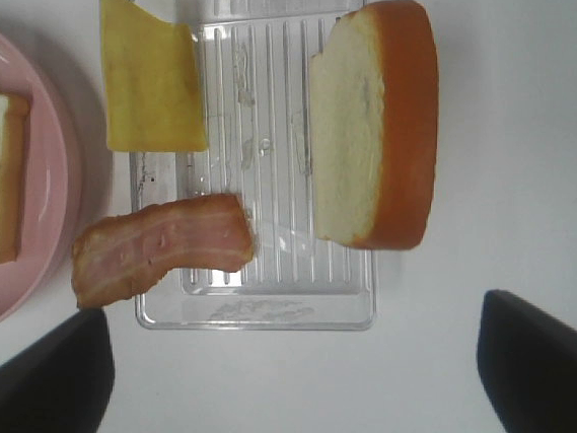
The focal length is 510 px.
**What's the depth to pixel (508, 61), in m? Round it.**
0.29m.

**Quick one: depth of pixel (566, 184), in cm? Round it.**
29cm.

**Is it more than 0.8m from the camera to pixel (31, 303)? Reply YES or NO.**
NO.

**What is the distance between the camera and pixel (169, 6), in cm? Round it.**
30cm.

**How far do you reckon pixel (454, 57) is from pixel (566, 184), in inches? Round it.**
4in.

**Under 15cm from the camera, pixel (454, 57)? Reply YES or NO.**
NO.

